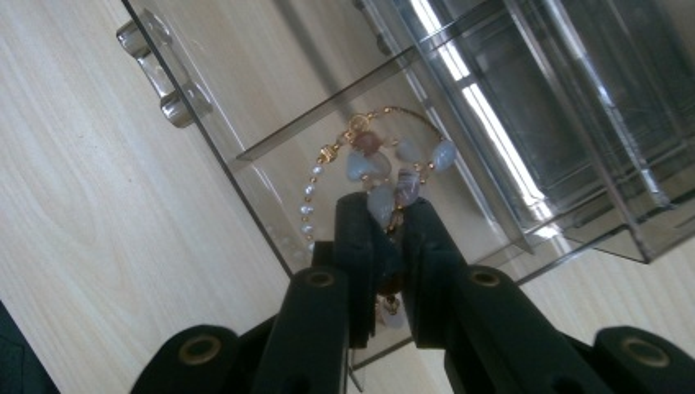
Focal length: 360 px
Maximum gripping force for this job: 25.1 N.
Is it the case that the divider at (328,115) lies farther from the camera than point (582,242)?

Yep.

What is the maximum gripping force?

25.1 N

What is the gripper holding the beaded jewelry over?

A clear plastic drawer or box

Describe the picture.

A black two-fingered gripper holds a beaded bracelet over a clear plastic organizer on a pale wood-grain surface.

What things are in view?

A black gripper, a beaded bracelet, a clear plastic organizer and a pale wood-grain surface.

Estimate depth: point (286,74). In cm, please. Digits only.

19.0

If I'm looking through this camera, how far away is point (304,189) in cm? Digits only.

19.4

